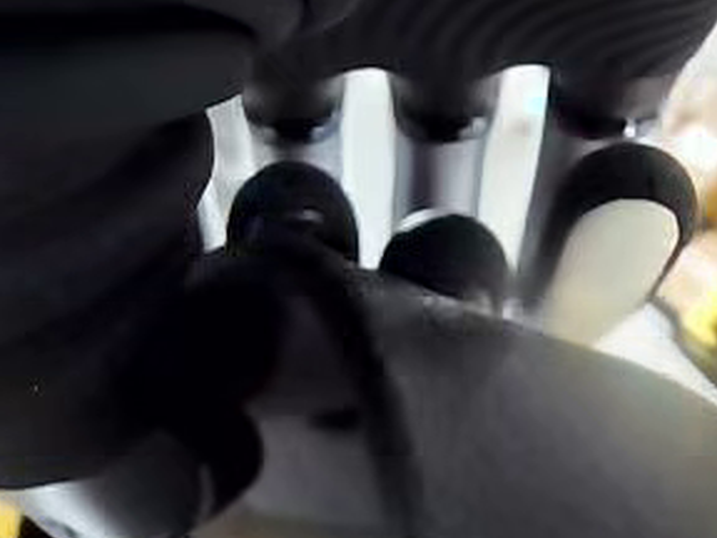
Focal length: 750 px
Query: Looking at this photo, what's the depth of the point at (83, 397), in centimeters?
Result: 7.5 centimeters
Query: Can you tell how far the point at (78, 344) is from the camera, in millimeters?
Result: 72 millimeters
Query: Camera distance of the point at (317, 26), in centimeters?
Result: 7.6 centimeters
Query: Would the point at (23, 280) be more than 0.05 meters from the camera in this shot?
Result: Yes
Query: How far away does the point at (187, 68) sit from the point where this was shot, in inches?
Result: 2.5 inches
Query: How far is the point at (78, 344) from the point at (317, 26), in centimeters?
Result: 3.9 centimeters
